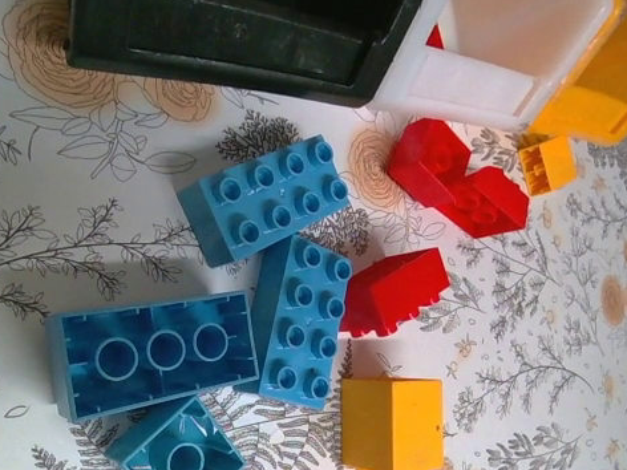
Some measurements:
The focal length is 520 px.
### After rotating the image 360 degrees, does the long blue brick at (121, 359) appear to the left of the orange-yellow brick at (392, 437)?
(1) no
(2) yes
(2)

### Suppose the picture is shown in a mirror. Does the long blue brick at (121, 359) then appear on the left?
(1) no
(2) yes
(1)

### Starting above the small blue brick at (242, 209), does the gripper need to move left in the image to reach the orange-yellow brick at (392, 437)?
(1) no
(2) yes
(1)

